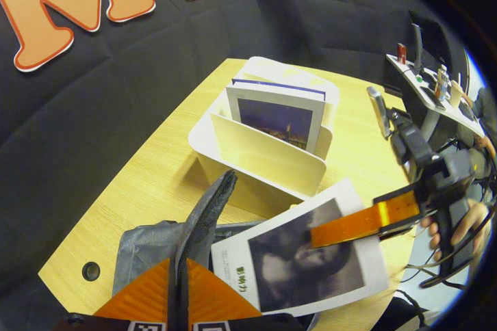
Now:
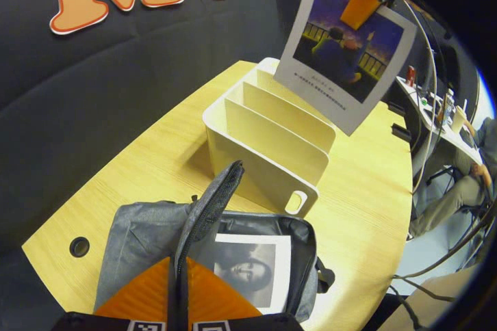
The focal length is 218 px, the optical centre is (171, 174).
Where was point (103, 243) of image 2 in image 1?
[112, 267]
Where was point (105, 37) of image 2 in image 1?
[77, 63]
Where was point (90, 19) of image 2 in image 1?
[55, 48]
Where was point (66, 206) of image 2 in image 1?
[72, 232]
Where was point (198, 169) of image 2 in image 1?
[195, 184]
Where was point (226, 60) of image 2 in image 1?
[213, 61]
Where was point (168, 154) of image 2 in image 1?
[165, 171]
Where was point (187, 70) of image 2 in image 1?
[172, 80]
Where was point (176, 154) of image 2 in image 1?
[172, 170]
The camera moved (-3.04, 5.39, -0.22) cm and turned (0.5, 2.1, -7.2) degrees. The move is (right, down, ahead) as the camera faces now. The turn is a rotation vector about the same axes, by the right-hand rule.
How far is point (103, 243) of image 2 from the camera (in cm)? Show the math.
In image 1: (112, 267)
Lens distortion: too large to triangulate
Depth: about 46.0 cm
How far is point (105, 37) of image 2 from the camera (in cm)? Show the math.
In image 1: (77, 63)
Lens distortion: too large to triangulate
Depth: about 34.9 cm
